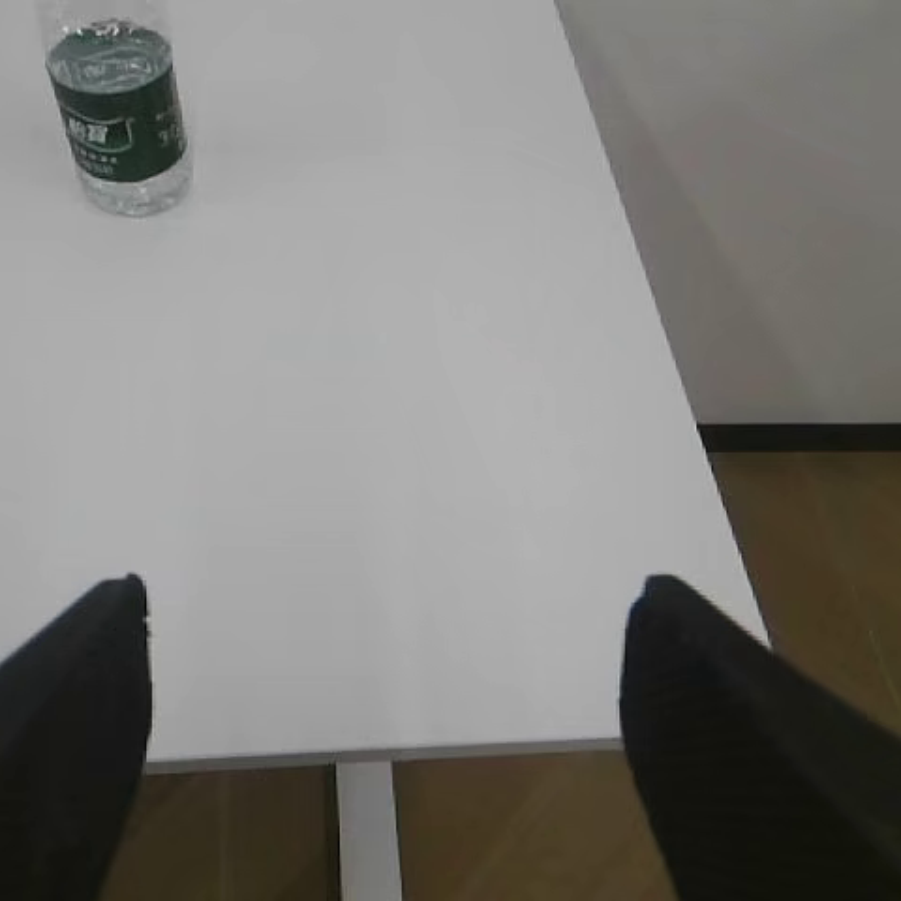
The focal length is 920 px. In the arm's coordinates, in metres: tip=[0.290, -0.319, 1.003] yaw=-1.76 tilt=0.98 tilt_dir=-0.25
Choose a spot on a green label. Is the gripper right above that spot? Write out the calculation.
Green label: at (126, 136)
Going straight down, the gripper lands at: (306, 842)
Offset right in the picture ≈ -0.095 m
Offset up in the picture ≈ 0.305 m
Picture right, in the arm's axes = (cos(yaw), sin(yaw)) = (cos(-1.76), sin(-1.76)) = (-0.188, -0.982)
Picture up, in the arm's axes = (-sin(yaw), cos(yaw)) = (0.982, -0.188)
Move = offset right × picture right + offset up × picture up = -0.095 × (-0.188, -0.982) + 0.305 × (0.982, -0.188) = (0.317, 0.036) m
Goal = tip + move = (0.290, -0.319) + (0.317, 0.036) = (0.607, -0.283) m
Distance to move = √(0.317² + 0.036²) = 0.319 m
Lined up (within 0.02 m)? 0.319 ≥ 0.02, so no
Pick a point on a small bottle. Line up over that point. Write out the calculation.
Small bottle: at (109, 57)
Going straight down, the gripper lands at: (306, 842)
Offset right in the picture ≈ -0.100 m
Offset up in the picture ≈ 0.315 m
Picture right, in the arm's axes = (cos(yaw), sin(yaw)) = (cos(-1.76), sin(-1.76)) = (-0.188, -0.982)
Picture up, in the arm's axes = (-sin(yaw), cos(yaw)) = (0.982, -0.188)
Move = offset right × picture right + offset up × picture up = -0.100 × (-0.188, -0.982) + 0.315 × (0.982, -0.188) = (0.328, 0.039) m
Goal = tip + move = (0.290, -0.319) + (0.328, 0.039) = (0.618, -0.280) m
Distance to move = √(0.328² + 0.039²) = 0.330 m
Already lined up (within 0.02 m)? 0.330 ≥ 0.02, so no
